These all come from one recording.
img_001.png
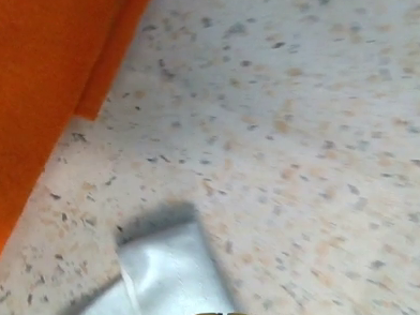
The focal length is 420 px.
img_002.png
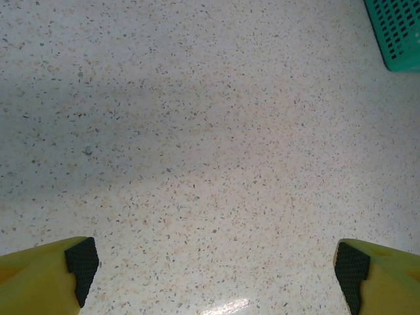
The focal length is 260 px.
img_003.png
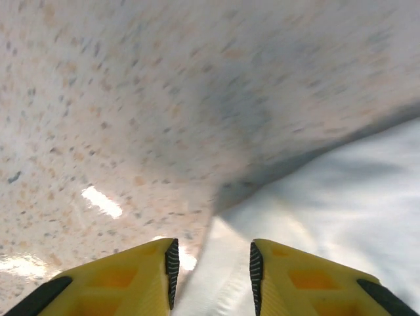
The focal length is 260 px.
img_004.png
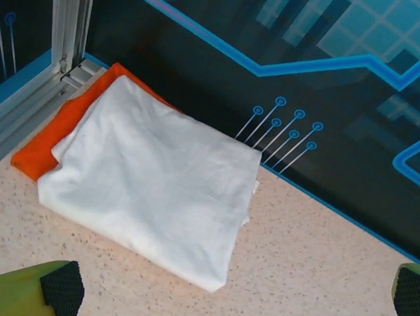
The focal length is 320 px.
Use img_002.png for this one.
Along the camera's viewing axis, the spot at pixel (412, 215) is 383 mm out.
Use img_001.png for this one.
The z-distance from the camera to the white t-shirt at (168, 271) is 133 mm.
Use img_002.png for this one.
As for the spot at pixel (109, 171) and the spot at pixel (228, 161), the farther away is the spot at pixel (228, 161).
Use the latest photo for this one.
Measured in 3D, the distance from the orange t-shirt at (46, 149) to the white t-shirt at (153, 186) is 140 mm.
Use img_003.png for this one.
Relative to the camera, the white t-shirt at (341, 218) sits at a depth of 123 mm.
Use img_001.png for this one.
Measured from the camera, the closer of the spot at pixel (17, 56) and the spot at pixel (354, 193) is the spot at pixel (17, 56).
